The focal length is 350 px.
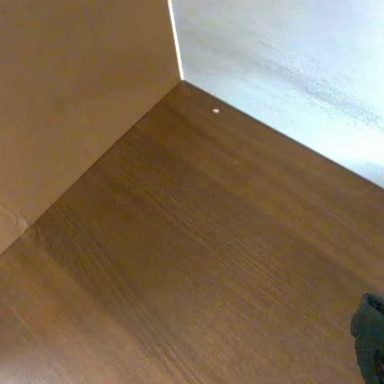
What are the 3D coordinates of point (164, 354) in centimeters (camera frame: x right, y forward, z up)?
(-3.8, 48.3, -22.8)

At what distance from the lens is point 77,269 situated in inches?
21.94

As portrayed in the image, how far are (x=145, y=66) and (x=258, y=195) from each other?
1.005 ft

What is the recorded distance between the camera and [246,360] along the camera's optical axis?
0.469 meters

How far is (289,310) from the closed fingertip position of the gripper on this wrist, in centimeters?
44.3

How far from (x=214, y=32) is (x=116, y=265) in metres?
0.409

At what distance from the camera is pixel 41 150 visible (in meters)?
0.535

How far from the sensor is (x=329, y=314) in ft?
1.591

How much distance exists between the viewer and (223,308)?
504mm

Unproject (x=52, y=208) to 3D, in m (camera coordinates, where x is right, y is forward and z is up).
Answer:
(-0.250, 0.616, -0.030)

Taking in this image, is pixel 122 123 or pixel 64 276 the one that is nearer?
pixel 64 276

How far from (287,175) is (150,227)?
248 millimetres

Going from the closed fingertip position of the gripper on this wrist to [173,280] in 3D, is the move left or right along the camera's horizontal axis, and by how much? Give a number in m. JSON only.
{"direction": "left", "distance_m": 0.026}

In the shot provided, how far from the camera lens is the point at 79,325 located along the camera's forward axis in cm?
51.5

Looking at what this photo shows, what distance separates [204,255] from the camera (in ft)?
1.789

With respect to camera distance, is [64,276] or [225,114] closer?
[64,276]

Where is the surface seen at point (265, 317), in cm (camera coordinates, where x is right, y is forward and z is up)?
(10.5, 49.2, -17.8)

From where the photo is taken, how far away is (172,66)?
684 mm

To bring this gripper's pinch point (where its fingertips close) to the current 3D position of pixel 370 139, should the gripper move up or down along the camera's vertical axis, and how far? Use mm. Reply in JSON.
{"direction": "up", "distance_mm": 111}

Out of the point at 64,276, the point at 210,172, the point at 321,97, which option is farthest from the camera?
the point at 210,172

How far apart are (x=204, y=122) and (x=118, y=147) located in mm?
173

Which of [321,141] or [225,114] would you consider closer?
[321,141]

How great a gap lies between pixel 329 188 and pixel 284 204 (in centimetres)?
8.0

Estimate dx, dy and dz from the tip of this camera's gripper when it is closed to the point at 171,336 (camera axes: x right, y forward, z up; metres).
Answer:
(-0.027, 0.398, -0.172)

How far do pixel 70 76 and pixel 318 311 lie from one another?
19.36 inches

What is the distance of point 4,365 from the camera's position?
50.0 cm

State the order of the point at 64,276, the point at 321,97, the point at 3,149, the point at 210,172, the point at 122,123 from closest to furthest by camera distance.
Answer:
the point at 3,149, the point at 321,97, the point at 64,276, the point at 210,172, the point at 122,123
